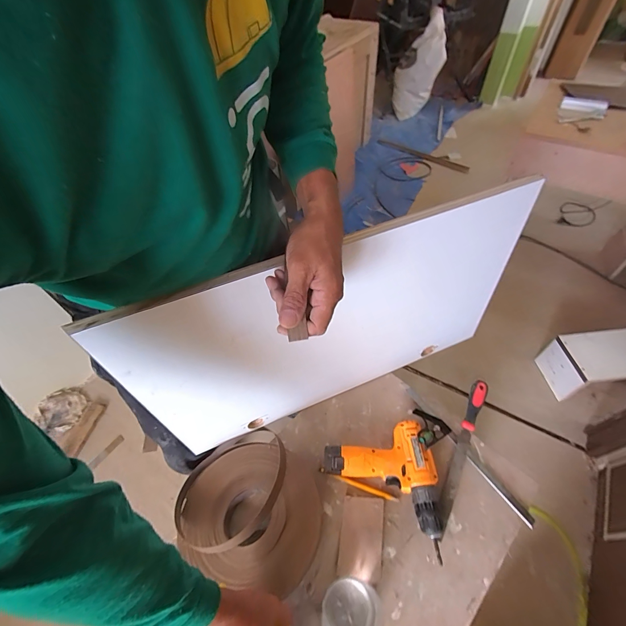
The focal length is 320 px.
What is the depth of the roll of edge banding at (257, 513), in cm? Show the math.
Edge pixels: (263, 427), (263, 590)
Actual size ≈ 28.7 cm
Apparent size = 590 − 427 = 163 px
Distance from the camera = focal length × actual size / apparent size = 320 × 28.7 / 163 = 56.3 cm
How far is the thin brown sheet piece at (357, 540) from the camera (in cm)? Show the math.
Edge pixels: (367, 496), (360, 579)
Actual size ≈ 14.3 cm
Apparent size = √((367 − 360)² + (579 − 496)²) = 83 px
Distance from the camera = focal length × actual size / apparent size = 320 × 14.3 / 83 = 55.1 cm
